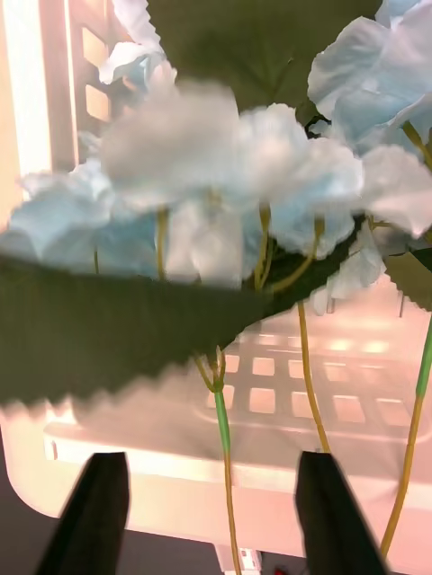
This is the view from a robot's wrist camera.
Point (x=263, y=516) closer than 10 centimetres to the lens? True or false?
false
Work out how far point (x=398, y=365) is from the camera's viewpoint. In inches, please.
Its depth is about 9.6 inches.
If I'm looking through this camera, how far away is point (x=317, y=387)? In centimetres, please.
I'd estimate 22.1 centimetres.
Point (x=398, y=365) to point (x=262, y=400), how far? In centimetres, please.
About 10.8 centimetres apart.
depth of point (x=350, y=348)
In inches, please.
About 10.0 inches.
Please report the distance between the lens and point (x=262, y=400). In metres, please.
It's 0.206 metres away.
